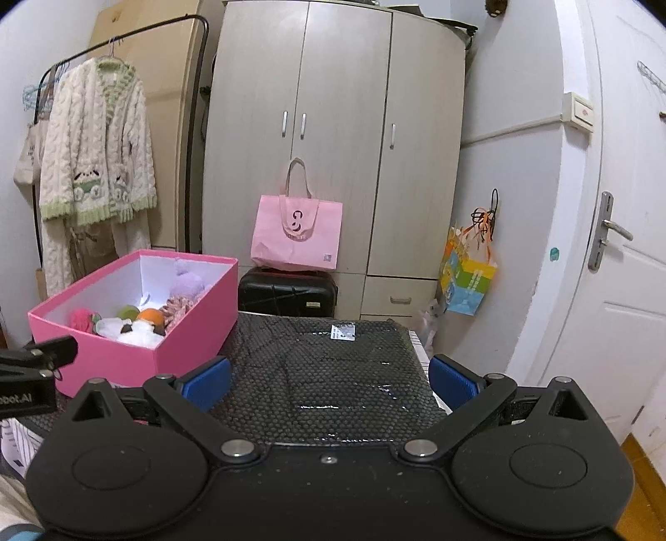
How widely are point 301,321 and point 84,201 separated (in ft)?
3.004

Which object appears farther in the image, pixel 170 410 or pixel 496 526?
pixel 170 410

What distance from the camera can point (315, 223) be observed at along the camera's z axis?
1.108m

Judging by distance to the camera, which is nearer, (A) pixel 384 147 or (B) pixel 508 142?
(B) pixel 508 142

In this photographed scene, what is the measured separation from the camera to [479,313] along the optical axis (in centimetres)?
97.0

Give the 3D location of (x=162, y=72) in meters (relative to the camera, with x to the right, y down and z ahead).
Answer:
(-0.753, -0.984, 0.995)

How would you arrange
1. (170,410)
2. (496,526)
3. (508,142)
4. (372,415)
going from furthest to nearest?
(508,142)
(372,415)
(170,410)
(496,526)

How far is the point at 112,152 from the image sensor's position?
877mm

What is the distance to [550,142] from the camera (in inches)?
22.96

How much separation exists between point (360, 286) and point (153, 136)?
116.1 centimetres

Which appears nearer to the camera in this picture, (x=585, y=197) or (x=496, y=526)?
(x=496, y=526)

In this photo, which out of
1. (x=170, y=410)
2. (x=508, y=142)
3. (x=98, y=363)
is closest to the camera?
(x=170, y=410)

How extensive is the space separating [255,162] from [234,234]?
30.3cm

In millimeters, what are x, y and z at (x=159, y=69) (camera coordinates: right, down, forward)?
(-771, -1004, 988)

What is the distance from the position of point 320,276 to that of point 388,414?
0.853 metres

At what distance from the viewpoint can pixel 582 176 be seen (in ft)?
1.801

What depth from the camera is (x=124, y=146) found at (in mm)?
944

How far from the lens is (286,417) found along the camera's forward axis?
33.2 cm

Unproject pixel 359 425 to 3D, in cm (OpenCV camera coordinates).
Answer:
(3.6, 15.6, 33.2)

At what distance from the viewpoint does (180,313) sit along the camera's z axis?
405mm

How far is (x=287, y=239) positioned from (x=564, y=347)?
39.10 inches

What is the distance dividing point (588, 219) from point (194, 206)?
1.561m

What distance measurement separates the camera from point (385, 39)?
0.941 metres
